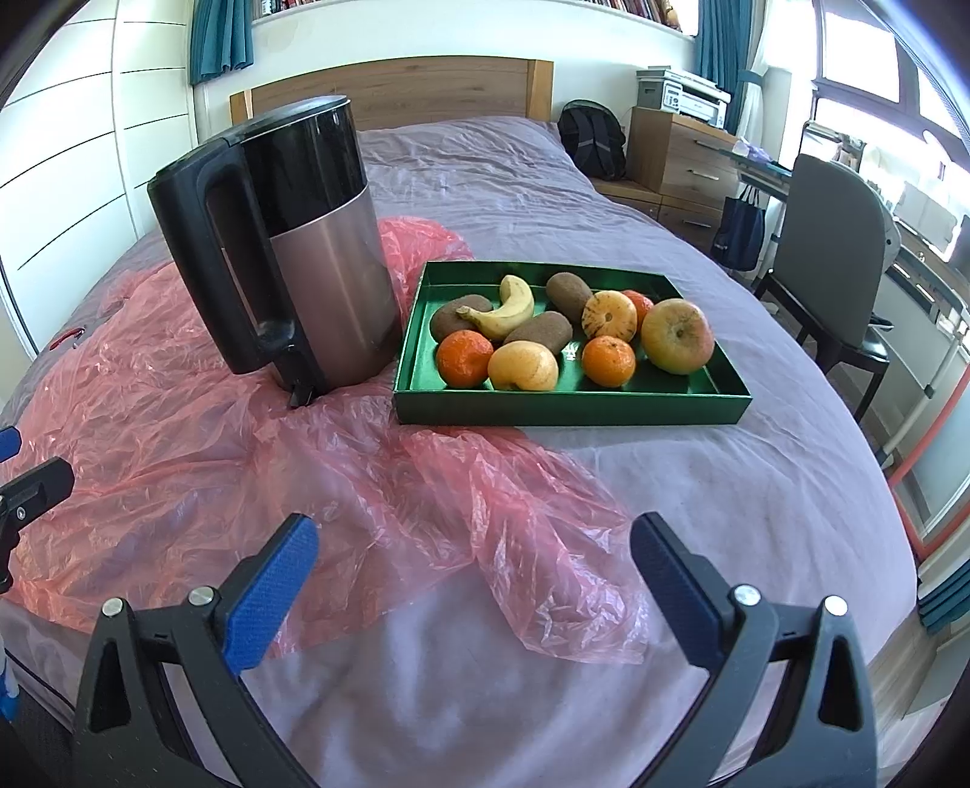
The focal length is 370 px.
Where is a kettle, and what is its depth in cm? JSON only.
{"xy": [267, 222], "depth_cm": 19.2}
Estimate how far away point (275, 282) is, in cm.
22.2
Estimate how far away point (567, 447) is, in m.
0.254
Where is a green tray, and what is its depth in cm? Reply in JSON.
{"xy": [712, 395], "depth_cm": 25.7}
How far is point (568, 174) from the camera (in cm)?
108.8
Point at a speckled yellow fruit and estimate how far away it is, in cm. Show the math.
Pixel: (520, 365)
Edge pixels: (488, 365), (557, 365)
Size in the image = 557 − 488 = 69 px
True size ≈ 5.1 cm
Distance from the camera = focal length × true size ÷ size in the image = 370 × 5.1 ÷ 69 = 27.3 cm
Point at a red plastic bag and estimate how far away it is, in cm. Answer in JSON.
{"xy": [190, 458], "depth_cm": 23.2}
